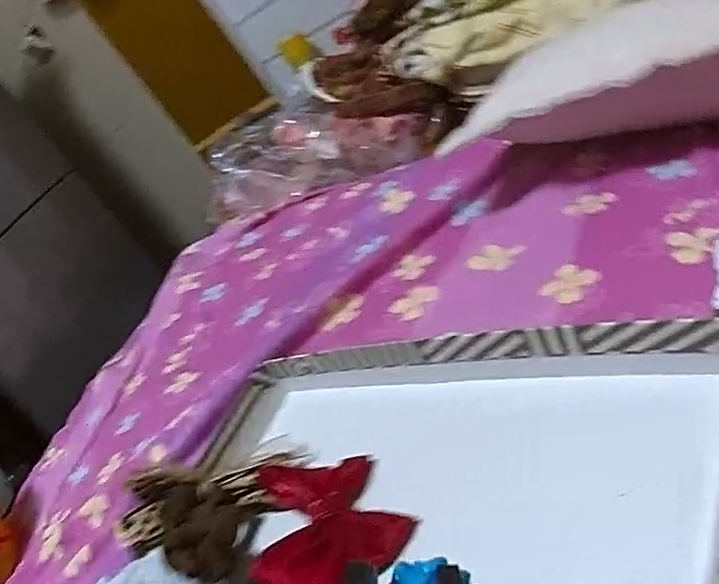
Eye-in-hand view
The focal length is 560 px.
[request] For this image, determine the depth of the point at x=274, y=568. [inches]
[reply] 9.6 inches
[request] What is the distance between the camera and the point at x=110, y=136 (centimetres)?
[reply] 165.9 centimetres
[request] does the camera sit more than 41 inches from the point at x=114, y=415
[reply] no
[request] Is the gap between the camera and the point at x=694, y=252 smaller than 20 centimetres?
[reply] no
